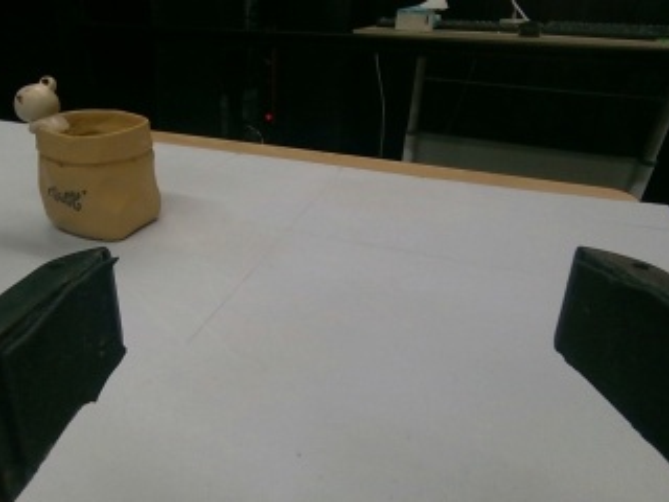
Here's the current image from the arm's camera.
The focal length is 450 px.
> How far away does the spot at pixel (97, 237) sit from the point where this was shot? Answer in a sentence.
Its depth is about 30.6 centimeters.
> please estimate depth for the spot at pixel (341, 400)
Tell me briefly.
Around 20.2 centimeters.
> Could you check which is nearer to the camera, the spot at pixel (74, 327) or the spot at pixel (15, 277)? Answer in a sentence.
The spot at pixel (74, 327) is closest.
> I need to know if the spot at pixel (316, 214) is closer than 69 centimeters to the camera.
Yes
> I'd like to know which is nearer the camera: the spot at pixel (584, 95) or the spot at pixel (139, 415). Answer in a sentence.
The spot at pixel (139, 415) is closest.
